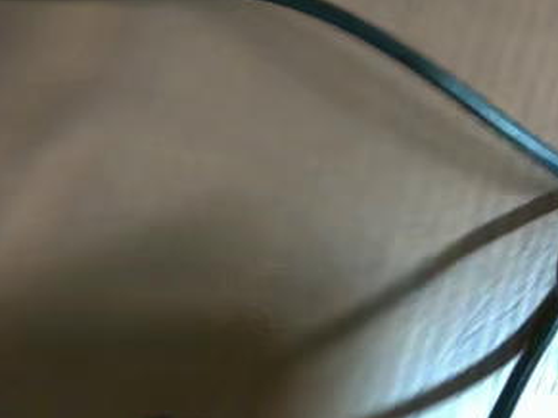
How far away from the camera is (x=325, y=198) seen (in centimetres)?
16.1

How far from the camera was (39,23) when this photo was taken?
0.17 meters

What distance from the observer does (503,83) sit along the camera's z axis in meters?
0.17

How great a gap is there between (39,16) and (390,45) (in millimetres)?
88

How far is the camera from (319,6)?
0.17m

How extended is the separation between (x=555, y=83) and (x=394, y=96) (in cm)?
4.7

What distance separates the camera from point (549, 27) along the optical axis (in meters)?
0.17

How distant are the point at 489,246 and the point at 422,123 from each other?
0.04 m

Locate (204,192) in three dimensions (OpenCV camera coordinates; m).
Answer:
(-0.017, -0.004, 0.162)

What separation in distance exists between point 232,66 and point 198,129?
0.062 feet

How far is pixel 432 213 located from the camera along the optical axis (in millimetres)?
161

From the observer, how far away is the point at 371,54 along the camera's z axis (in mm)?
167

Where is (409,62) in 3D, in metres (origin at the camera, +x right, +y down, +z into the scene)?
(0.036, -0.040, 0.167)

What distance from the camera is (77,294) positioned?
0.518 ft

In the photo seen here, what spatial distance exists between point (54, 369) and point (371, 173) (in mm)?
89

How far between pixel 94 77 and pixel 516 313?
123 mm

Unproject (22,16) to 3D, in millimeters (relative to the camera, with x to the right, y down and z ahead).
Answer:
(-61, -47, 168)

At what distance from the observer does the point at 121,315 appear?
15.7 centimetres
